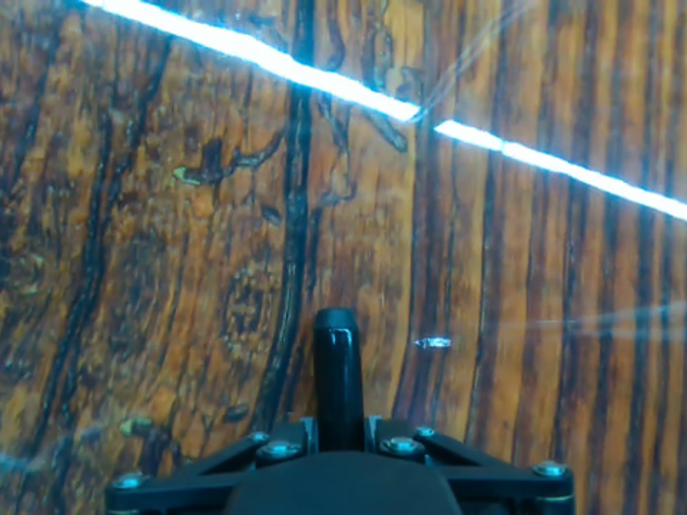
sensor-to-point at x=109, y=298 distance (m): 0.26
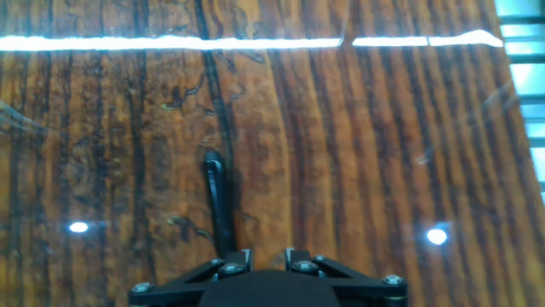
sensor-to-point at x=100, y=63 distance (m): 0.37
